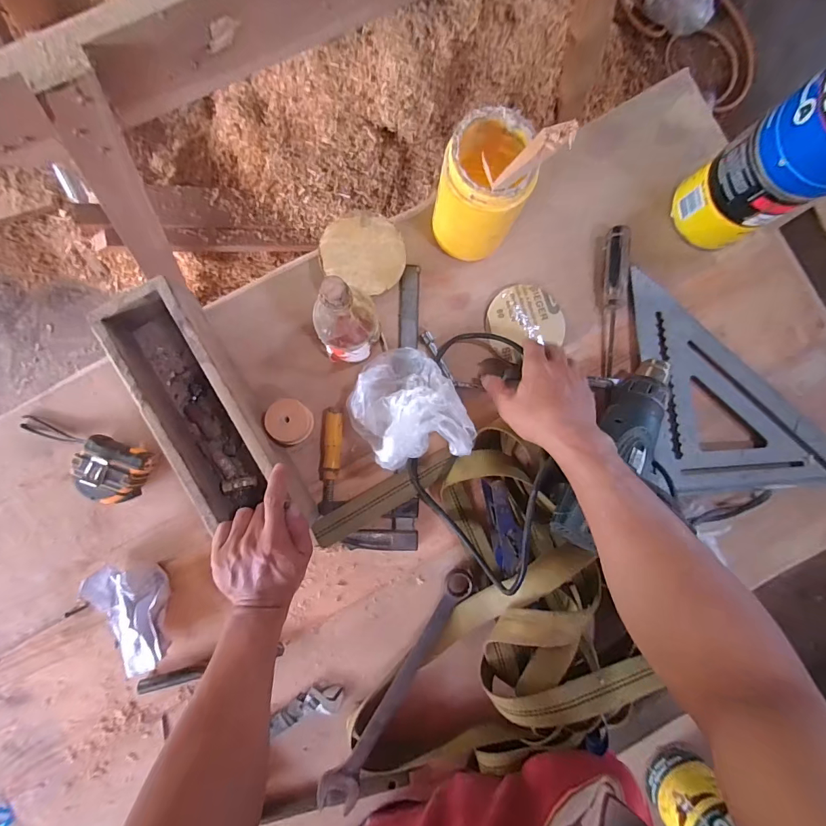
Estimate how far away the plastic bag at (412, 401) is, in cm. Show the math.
Endpoints: (400, 347), (456, 456)
Real size ~ 13.9 cm
Size in pixels = sqrt((456 - 400)**2 + (456 - 347)**2) = 123 px
Focal length ~ 400 px
Distance from the camera = focal length * real size / size in pixels = 400 * 13.9 / 123 = 45.2 cm
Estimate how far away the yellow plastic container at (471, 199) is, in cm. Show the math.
Endpoints: (501, 105), (472, 261)
Real size ~ 17.9 cm
Size in pixels = sqrt((501 - 472)**2 + (261 - 105)**2) = 159 px
Distance from the camera = focal length * real size / size in pixels = 400 * 17.9 / 159 = 45.0 cm
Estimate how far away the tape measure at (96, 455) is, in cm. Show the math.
Endpoints: (20, 426), (151, 472)
Real size ~ 16.5 cm
Size in pixels = sqrt((151 - 20)**2 + (472 - 426)**2) = 139 px
Distance from the camera = focal length * real size / size in pixels = 400 * 16.5 / 139 = 47.5 cm
